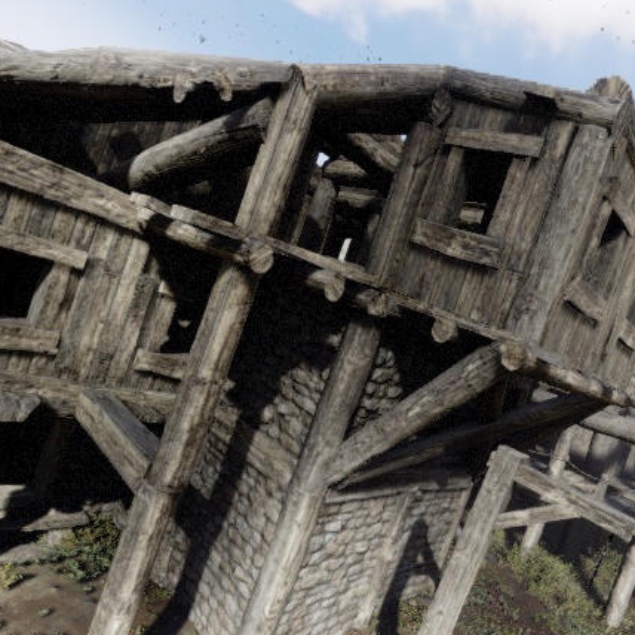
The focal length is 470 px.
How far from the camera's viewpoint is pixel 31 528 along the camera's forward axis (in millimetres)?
8704

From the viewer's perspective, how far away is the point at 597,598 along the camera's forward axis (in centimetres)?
1170

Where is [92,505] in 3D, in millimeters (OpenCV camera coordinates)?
(-4620, 3915, 9782)

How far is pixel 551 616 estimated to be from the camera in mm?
10068

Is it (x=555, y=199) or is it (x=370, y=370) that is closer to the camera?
(x=555, y=199)

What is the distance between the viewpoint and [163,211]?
5885mm

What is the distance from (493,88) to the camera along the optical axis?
6.03 m

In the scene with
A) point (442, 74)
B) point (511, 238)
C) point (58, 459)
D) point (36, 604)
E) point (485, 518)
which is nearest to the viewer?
point (485, 518)

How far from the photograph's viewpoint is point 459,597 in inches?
203

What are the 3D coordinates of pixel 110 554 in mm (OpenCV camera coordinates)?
(-3938, 4553, 8929)

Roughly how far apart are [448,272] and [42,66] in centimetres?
510

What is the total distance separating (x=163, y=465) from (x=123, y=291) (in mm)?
2807

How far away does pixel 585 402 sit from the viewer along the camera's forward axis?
7960 millimetres

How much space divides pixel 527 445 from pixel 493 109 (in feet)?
20.7

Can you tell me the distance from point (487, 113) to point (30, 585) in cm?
1016

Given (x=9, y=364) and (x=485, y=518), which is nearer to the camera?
(x=485, y=518)

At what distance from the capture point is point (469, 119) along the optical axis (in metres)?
6.28

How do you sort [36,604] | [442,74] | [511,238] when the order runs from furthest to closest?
[36,604] → [442,74] → [511,238]

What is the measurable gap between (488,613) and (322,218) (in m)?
9.66

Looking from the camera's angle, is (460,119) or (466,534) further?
(460,119)

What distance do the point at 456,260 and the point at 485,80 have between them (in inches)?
89.1

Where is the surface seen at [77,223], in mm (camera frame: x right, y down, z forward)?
(-3005, -1153, 6384)

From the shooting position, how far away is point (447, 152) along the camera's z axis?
6.40 metres
